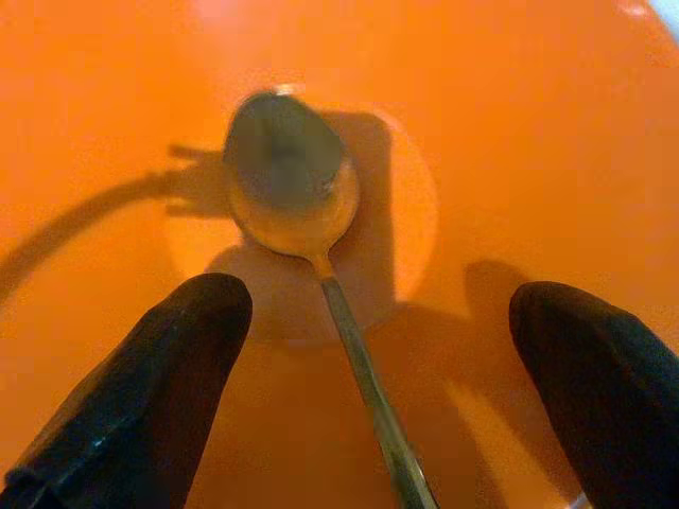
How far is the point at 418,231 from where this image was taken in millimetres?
129

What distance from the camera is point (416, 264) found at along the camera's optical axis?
0.414ft

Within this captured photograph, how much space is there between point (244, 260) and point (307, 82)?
2.39 inches

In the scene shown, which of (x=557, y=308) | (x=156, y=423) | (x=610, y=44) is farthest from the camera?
(x=610, y=44)

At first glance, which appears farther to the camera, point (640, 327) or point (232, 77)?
point (232, 77)

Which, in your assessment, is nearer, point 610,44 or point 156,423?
point 156,423

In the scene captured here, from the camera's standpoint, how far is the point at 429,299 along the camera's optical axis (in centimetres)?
12.0

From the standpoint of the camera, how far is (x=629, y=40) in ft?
0.36

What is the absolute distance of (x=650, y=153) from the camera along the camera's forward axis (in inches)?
4.13

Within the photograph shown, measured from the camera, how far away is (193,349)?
0.07 meters

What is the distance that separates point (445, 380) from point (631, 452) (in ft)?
0.14

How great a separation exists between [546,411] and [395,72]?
0.10 meters

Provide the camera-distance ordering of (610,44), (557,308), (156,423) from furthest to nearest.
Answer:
(610,44), (557,308), (156,423)

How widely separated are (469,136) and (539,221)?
0.107 ft

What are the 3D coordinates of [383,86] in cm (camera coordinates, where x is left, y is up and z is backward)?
(-1.3, 5.3, -13.5)

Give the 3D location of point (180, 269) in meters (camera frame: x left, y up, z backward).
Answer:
(0.046, -0.005, -0.122)

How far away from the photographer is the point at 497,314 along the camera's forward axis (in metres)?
0.11

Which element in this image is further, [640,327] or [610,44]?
[610,44]

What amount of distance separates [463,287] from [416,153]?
0.148 feet

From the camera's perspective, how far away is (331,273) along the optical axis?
0.385ft

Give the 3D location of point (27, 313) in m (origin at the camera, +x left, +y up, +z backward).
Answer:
(0.074, -0.014, -0.101)

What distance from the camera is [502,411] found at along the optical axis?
95 millimetres

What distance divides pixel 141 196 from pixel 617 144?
13.0cm
